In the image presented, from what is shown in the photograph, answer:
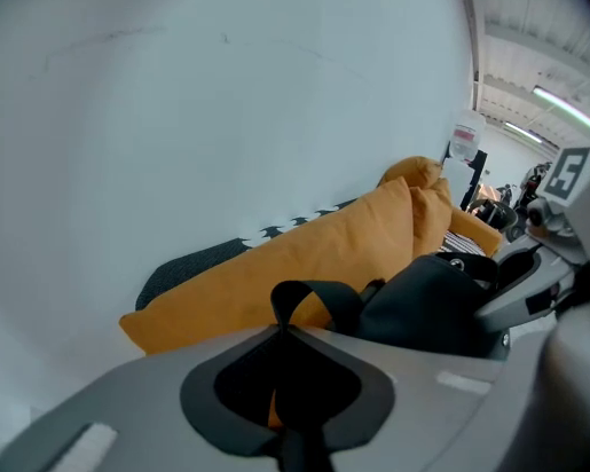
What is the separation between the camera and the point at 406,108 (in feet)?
1.548

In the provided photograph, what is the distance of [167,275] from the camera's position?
0.193 meters

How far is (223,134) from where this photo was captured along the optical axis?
7.71 inches

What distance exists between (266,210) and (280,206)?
30mm

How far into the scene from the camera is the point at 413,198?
15.07 inches

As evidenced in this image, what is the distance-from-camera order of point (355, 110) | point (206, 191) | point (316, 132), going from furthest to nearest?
point (355, 110), point (316, 132), point (206, 191)

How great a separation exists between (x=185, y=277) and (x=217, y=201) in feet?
0.374

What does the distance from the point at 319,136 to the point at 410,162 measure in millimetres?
371

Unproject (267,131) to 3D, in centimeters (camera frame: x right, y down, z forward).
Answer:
(-3.9, -15.5, 23.2)

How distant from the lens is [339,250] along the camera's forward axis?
0.208m

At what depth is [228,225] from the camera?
10.24 inches

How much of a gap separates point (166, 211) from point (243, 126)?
15.1 cm

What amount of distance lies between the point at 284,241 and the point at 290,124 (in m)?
0.190

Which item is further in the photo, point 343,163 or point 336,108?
point 343,163

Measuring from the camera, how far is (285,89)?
21.7cm

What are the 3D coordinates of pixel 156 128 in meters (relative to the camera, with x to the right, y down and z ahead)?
(-0.150, -0.120, 0.141)

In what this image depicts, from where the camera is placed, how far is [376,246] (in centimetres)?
23.6

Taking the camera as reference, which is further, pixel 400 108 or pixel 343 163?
pixel 400 108

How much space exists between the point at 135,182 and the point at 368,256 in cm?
29.9

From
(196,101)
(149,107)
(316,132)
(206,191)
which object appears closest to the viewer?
(149,107)

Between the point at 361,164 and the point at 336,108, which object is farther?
the point at 361,164

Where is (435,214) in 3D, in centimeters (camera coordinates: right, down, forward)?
(45.6, -7.3, 47.6)

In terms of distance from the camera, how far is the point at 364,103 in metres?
0.338
